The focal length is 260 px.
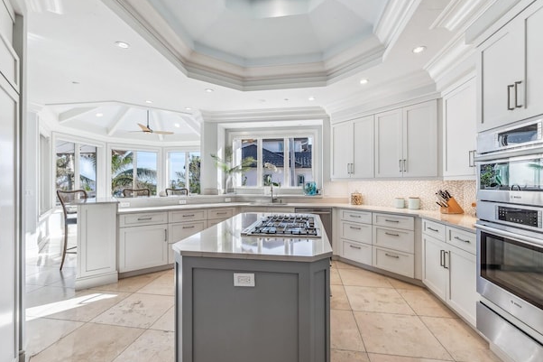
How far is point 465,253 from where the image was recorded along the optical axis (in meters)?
2.34

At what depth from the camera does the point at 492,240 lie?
1792 millimetres

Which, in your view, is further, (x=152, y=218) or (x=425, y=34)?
(x=152, y=218)

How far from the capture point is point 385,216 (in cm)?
362

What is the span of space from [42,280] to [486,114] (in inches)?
202

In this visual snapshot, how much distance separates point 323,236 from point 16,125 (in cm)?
217

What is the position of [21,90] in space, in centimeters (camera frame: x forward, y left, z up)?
(178, 171, 62)

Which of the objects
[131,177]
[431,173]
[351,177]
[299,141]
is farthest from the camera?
[131,177]

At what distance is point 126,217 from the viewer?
11.6 feet

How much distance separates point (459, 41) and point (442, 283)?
2398 millimetres

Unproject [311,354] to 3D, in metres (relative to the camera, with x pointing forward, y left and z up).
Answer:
(1.36, -0.21, -0.90)

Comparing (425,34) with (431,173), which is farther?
(431,173)

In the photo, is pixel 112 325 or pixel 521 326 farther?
pixel 112 325

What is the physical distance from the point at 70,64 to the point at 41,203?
13.1 ft

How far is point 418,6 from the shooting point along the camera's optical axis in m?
2.05

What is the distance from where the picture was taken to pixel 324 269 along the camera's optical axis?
4.73 feet

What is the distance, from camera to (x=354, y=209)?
4.03 meters

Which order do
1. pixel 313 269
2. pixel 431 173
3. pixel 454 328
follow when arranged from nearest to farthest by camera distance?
pixel 313 269, pixel 454 328, pixel 431 173

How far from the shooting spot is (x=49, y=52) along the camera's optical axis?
269 centimetres

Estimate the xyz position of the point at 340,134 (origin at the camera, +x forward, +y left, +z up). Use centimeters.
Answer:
(457, -119, 81)

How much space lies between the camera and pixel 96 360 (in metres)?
1.93

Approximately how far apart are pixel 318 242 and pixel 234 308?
625 mm

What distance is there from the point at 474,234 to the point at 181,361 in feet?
7.93
